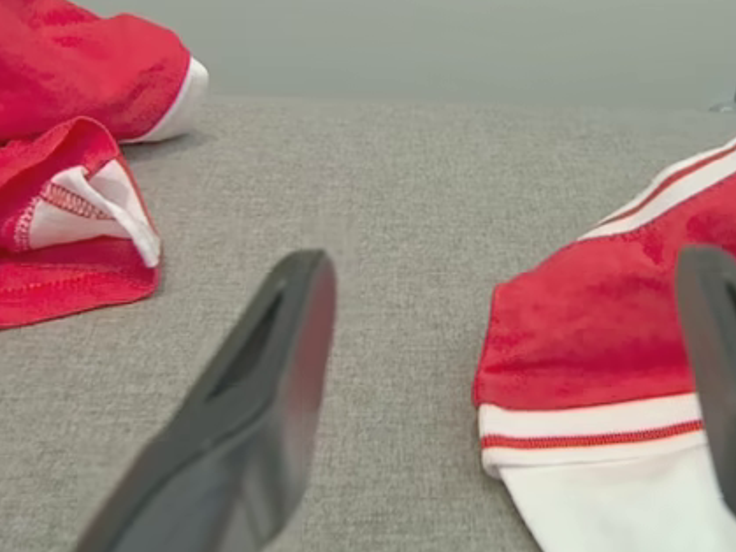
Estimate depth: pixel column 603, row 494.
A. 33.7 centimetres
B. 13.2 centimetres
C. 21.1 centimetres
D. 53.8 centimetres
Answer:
C
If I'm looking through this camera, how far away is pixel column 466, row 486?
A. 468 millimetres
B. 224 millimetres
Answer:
B
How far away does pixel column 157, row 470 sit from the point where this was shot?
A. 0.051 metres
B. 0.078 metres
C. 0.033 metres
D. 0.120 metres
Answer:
B
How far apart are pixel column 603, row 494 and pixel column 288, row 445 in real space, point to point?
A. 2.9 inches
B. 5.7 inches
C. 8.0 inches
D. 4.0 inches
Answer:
B
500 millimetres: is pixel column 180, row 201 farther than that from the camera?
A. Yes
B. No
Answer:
B
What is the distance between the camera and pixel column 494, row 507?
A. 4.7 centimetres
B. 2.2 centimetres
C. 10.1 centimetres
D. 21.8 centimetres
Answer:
D
